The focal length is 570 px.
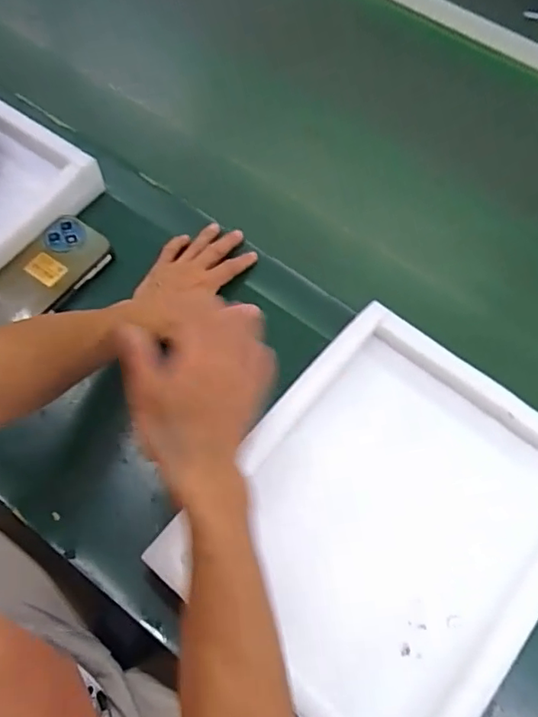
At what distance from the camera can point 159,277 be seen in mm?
611

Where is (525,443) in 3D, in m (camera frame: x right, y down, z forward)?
(0.245, 0.084, 0.556)

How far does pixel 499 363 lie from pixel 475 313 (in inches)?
3.07

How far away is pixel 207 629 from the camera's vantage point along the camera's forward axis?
33.0 centimetres

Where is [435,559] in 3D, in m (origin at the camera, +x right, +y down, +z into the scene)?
(0.150, 0.184, 0.509)

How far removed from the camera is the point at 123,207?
0.702 meters

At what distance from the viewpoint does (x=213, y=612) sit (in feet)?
1.088

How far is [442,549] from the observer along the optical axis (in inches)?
20.28

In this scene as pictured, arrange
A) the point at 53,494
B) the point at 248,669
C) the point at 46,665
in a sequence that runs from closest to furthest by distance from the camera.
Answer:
1. the point at 248,669
2. the point at 46,665
3. the point at 53,494

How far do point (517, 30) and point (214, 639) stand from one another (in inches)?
39.97

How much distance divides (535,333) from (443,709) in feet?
1.704

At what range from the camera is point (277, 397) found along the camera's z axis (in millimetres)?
547

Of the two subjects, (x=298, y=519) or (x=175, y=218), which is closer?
(x=298, y=519)

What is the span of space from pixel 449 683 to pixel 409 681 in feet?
0.103

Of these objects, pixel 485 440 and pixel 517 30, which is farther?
pixel 517 30

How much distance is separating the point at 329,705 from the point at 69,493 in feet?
0.993

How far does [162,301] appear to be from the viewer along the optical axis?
1.942 ft

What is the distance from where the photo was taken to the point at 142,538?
20.30 inches

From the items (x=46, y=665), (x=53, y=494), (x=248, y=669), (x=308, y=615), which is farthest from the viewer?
(x=53, y=494)

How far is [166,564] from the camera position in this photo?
0.467 m

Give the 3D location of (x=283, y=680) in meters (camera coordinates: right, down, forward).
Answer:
(0.008, 0.190, 0.315)

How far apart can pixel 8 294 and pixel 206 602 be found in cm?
42.9

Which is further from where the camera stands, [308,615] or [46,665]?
[308,615]
